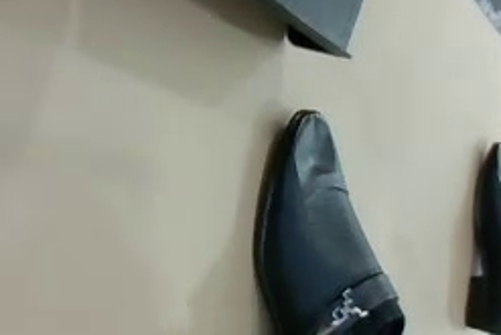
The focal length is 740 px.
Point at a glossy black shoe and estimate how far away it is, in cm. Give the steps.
Position in the image: (329, 295)
Opposite edges: (258, 285), (381, 274)
Apparent size = √((381 - 258)² + (285 - 274)²) = 123 px
Real size ≈ 9.7 cm
Distance = focal length · real size / apparent size = 740 · 9.7 / 123 = 58.4 cm
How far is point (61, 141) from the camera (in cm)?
41.9
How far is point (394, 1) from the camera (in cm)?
75.7
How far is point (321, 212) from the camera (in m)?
0.568
